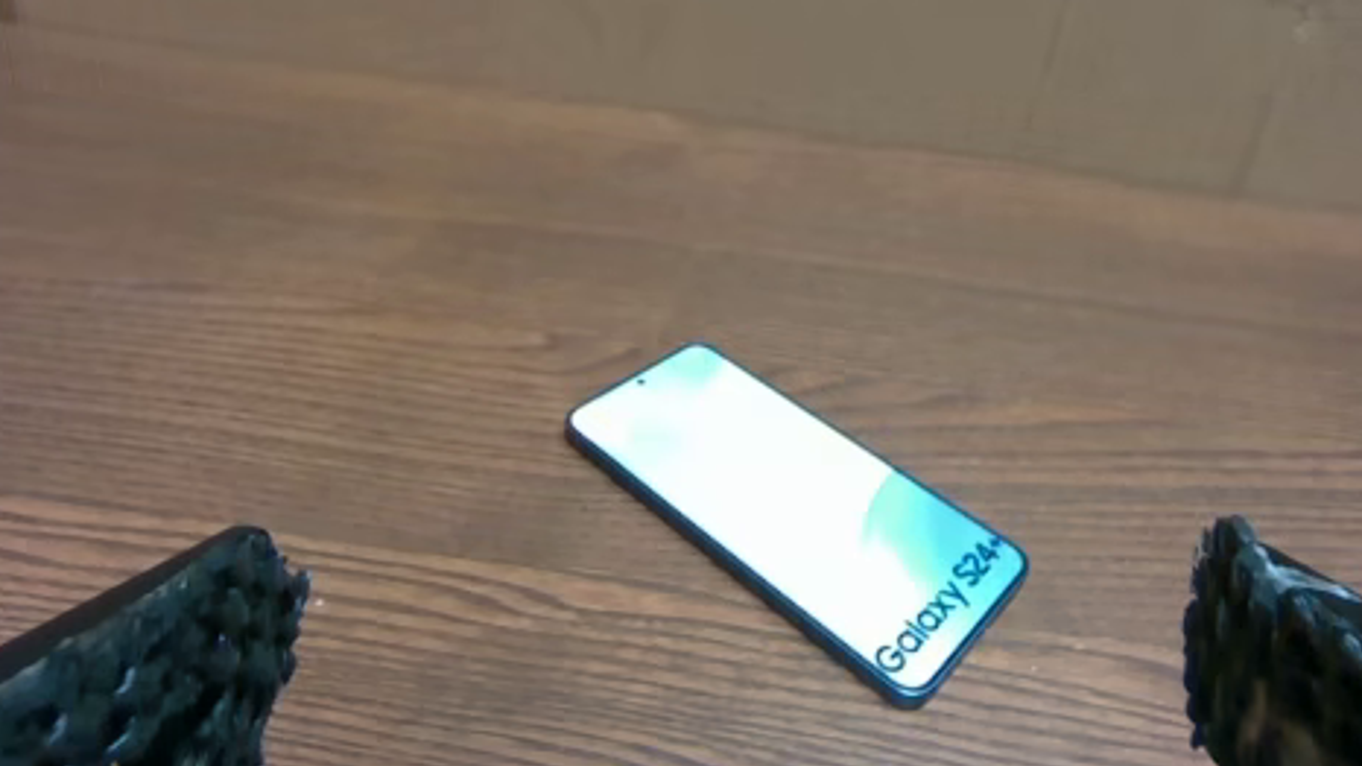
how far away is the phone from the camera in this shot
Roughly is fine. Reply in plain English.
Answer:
32 cm, roughly.
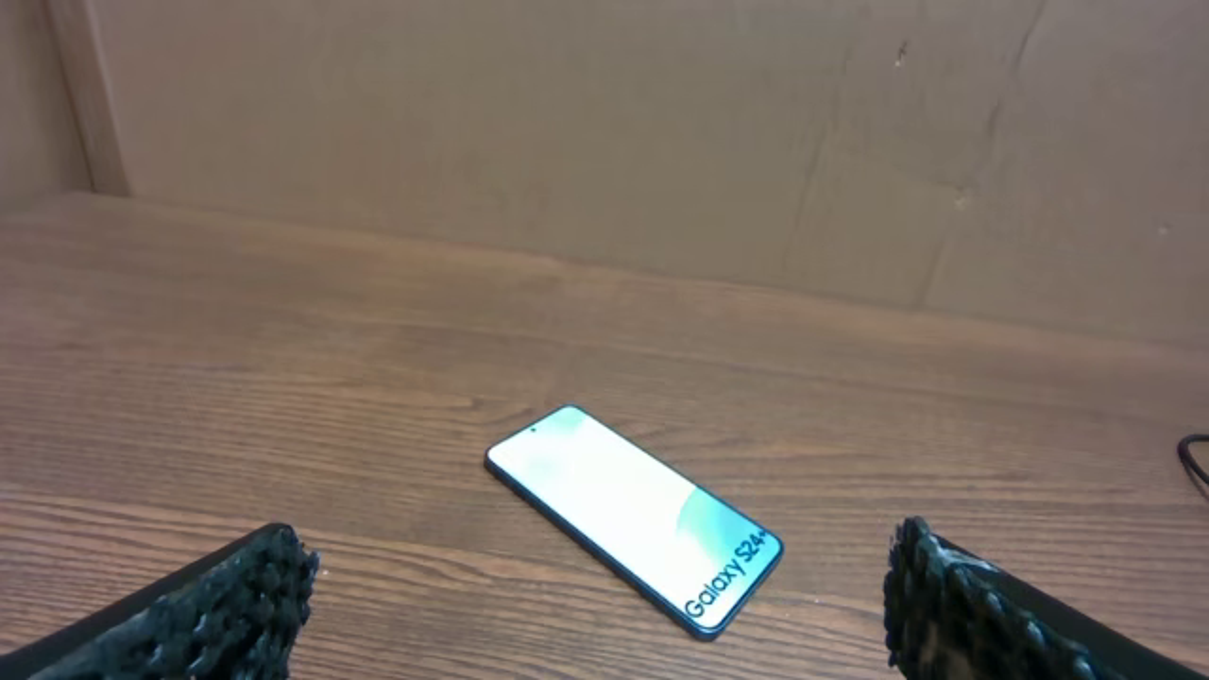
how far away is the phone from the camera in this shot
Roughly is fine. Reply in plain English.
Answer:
32 cm, roughly.
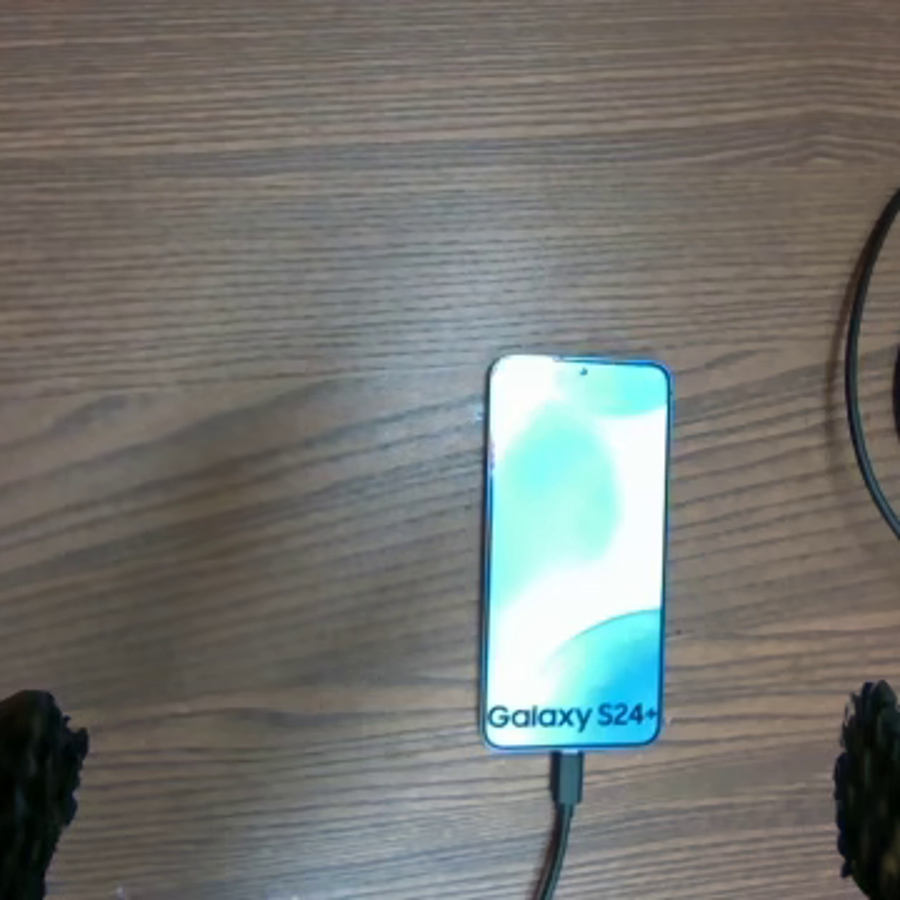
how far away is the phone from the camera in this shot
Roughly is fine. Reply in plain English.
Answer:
33 cm, roughly.
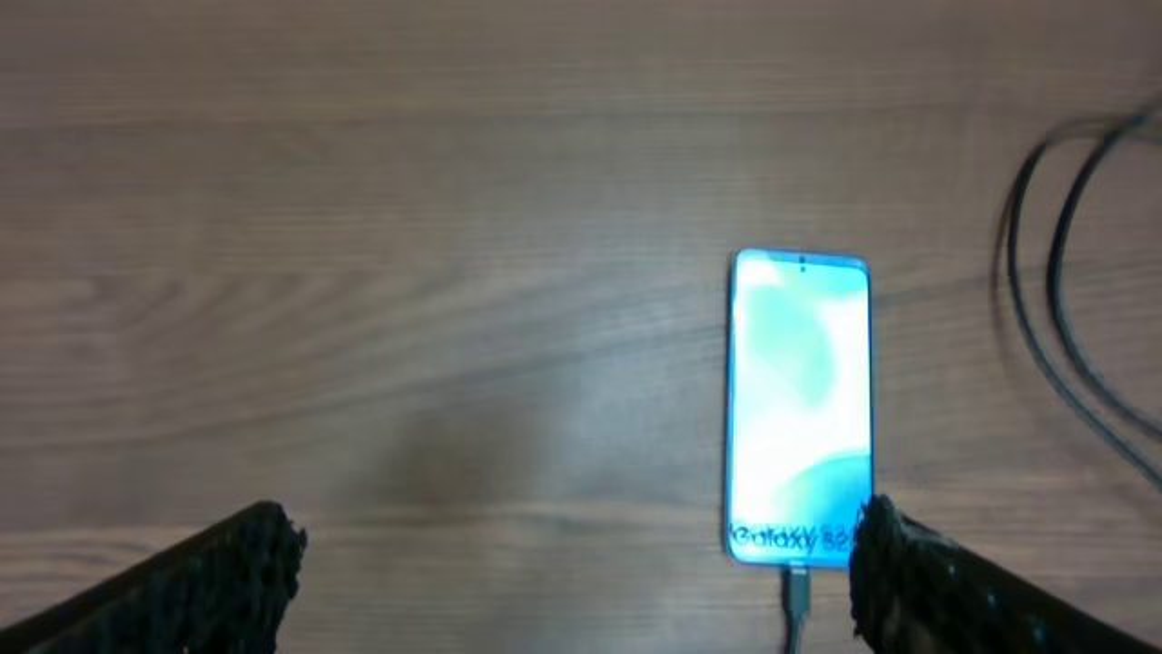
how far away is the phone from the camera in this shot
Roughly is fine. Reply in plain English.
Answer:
30 cm, roughly.
